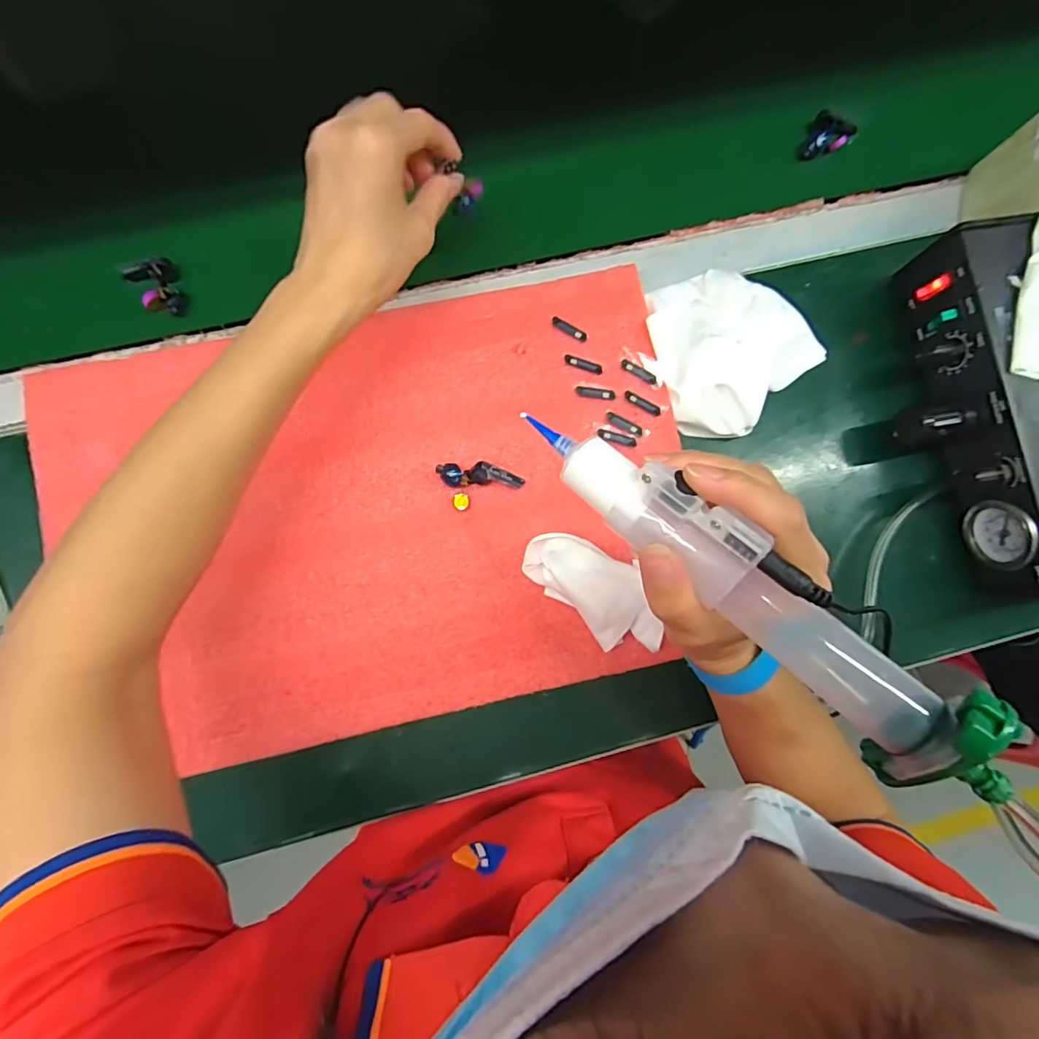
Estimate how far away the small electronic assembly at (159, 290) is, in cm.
35.2
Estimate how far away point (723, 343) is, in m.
0.341
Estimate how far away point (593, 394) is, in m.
0.350
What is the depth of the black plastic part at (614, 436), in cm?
34.6
